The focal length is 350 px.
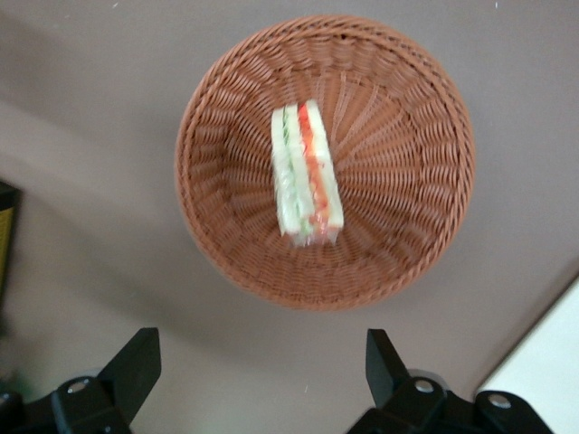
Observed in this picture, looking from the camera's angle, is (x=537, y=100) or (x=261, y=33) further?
(x=537, y=100)

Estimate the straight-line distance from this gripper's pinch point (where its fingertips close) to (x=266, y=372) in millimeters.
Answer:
365

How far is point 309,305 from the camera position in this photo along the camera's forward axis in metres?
0.385

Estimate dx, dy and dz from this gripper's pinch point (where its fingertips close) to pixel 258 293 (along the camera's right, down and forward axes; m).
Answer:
(-0.025, 0.026, 0.224)

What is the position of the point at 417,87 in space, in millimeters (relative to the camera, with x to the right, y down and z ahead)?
(116, -125, 323)

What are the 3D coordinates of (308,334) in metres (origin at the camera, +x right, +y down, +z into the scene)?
(0.023, 0.150, 0.466)

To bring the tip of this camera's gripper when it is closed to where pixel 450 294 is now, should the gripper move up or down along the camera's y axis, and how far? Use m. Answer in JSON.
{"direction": "down", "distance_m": 0.036}

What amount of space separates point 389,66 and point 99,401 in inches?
12.98

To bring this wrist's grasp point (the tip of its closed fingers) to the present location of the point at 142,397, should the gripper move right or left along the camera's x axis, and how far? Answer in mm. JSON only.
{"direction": "left", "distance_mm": 43}

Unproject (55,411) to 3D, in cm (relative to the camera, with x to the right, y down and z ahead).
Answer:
(-6.4, 5.2, 9.5)

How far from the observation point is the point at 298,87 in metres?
0.359

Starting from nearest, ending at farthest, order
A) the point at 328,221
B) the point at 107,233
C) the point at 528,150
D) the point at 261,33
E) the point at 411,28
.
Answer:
the point at 328,221, the point at 261,33, the point at 411,28, the point at 528,150, the point at 107,233

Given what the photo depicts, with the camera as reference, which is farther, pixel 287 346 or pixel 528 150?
pixel 287 346

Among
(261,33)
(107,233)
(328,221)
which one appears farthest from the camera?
(107,233)

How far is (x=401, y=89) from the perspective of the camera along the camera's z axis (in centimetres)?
34.0

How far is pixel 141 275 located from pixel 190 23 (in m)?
0.310

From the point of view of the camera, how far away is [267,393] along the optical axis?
504 mm

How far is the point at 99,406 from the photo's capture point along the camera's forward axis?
9.5cm

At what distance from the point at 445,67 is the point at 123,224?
41.1 cm

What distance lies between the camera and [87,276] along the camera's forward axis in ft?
1.551

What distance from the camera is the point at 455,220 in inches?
13.60

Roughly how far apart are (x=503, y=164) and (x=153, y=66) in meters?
0.392

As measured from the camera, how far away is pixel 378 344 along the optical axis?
0.130 meters

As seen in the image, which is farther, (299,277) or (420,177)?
(299,277)

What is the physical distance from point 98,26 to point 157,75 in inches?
3.07

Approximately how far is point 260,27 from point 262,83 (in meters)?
0.057

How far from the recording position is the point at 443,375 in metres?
0.464
